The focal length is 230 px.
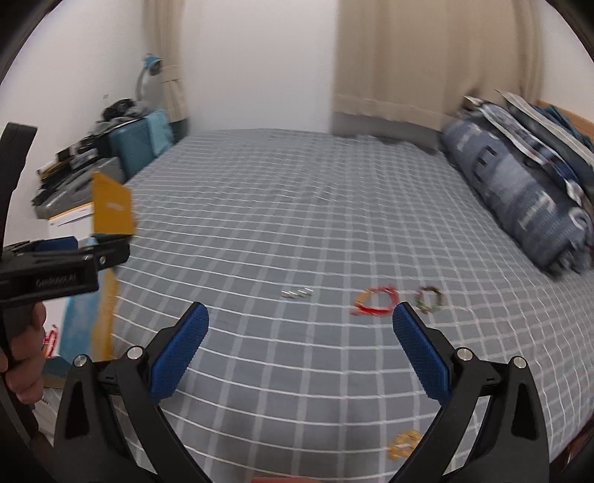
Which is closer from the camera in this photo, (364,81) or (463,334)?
(463,334)

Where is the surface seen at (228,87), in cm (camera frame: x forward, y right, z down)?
(96.4, -39.6, -81.9)

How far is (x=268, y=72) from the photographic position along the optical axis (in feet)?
2.965

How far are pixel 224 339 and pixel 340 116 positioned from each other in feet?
3.585

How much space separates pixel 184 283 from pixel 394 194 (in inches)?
25.61

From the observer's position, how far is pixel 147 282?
359mm

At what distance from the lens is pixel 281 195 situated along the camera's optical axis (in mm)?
657

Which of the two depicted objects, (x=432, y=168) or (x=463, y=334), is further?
(x=432, y=168)

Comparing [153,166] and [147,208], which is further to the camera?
[153,166]

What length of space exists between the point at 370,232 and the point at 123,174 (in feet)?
3.452

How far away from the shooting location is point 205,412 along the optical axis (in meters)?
0.205

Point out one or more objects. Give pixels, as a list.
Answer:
- folded blue patterned quilt (520, 193)
- dark beaded bracelet (430, 298)
- red cord bracelet (375, 300)

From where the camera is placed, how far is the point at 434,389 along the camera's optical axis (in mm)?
61

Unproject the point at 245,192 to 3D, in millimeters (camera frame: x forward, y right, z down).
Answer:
(674, -178, -154)

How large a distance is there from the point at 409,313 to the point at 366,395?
20.9 cm

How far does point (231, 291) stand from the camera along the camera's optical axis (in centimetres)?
36.3

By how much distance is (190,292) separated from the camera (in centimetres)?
35.3

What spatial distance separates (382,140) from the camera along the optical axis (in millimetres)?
996
